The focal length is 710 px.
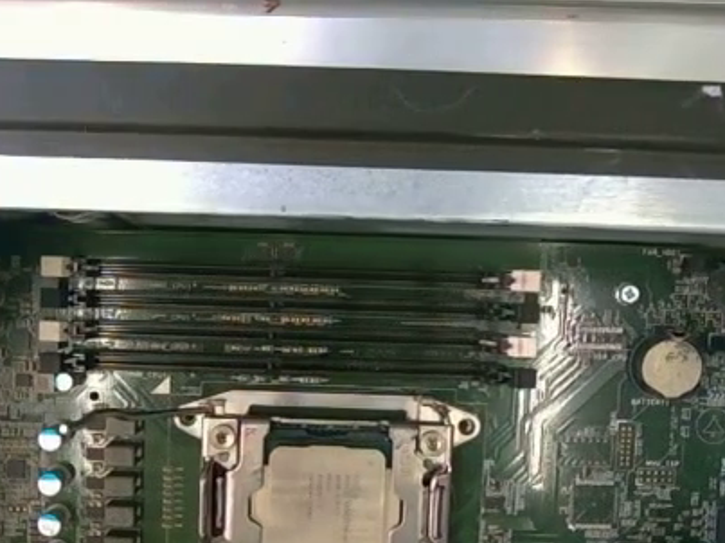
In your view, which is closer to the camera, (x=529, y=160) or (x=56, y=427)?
(x=529, y=160)

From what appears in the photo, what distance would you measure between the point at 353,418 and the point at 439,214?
0.16 meters

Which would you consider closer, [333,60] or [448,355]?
[448,355]

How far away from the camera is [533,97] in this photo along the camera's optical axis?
9.3cm

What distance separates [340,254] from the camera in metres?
0.24

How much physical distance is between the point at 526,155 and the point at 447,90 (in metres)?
0.01

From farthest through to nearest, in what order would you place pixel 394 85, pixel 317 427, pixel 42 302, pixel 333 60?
pixel 333 60
pixel 317 427
pixel 42 302
pixel 394 85

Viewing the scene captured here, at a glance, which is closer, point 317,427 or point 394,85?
point 394,85

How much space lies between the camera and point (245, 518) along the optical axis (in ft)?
0.76

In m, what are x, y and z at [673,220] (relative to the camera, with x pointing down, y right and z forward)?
(-0.006, 0.040, 0.096)

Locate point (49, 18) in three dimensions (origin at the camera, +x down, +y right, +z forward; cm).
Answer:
(-9.4, -11.6, 25.8)

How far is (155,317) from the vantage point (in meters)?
0.23

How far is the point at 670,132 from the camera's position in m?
0.10

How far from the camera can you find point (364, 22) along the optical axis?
27.2 cm

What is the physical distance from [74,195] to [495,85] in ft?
0.18

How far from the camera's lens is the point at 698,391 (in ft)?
0.84

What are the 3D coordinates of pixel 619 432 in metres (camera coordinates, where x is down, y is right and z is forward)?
(0.056, 0.088, 0.252)

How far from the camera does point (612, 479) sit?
252 mm

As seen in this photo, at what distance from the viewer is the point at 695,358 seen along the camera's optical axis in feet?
0.81

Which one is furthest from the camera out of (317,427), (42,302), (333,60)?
(333,60)

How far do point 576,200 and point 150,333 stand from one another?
17.3 centimetres

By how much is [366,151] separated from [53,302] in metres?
0.16

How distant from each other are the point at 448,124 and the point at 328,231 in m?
0.15
